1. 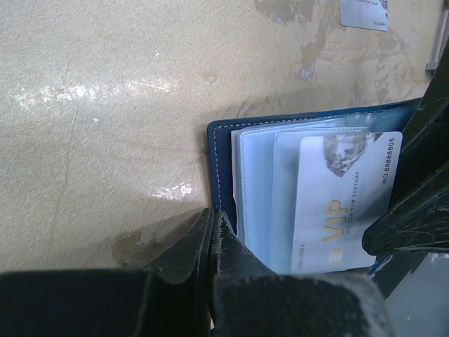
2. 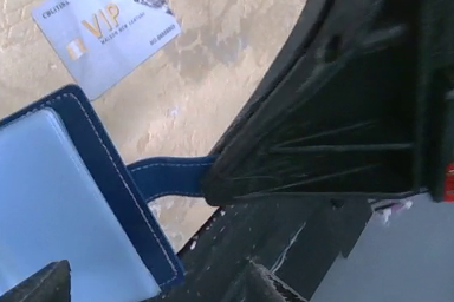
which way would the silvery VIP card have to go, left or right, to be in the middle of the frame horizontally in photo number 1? left
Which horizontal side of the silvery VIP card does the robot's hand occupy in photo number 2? right
